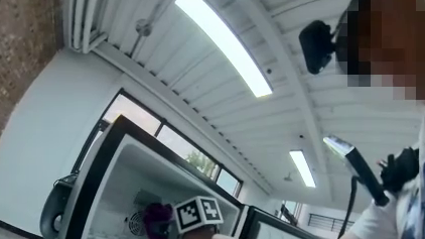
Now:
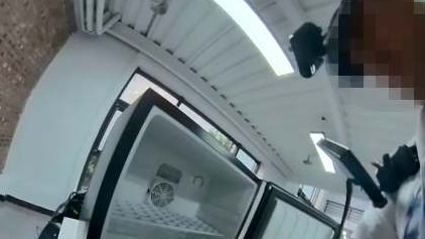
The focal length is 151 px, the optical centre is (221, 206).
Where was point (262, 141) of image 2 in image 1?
[243, 161]
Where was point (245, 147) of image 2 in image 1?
[227, 167]
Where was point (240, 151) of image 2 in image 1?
[222, 172]
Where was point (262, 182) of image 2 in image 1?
[244, 206]
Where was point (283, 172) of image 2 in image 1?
[265, 190]
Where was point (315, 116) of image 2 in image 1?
[294, 135]
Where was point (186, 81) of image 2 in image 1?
[169, 103]
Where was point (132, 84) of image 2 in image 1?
[115, 104]
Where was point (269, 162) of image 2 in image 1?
[251, 181]
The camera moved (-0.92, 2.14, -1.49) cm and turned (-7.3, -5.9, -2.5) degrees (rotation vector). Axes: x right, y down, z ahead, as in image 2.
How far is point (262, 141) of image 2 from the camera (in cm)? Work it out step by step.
In image 1: (243, 161)
Lens distortion: small
With the camera's turn undone = (243, 161) rotated by (7.3, 5.9, 2.5) degrees = (263, 139)
Disparity in y = 139 − 141 = -2 px, too small to triangulate
Estimated depth ≈ 324.2 cm
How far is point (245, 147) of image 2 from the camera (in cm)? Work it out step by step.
In image 1: (227, 167)
Lens distortion: small
With the camera's turn undone = (227, 167) rotated by (7.3, 5.9, 2.5) degrees = (246, 146)
Disparity in x = 246 − 245 = 1 px, too small to triangulate
Estimated depth ≈ 345.2 cm
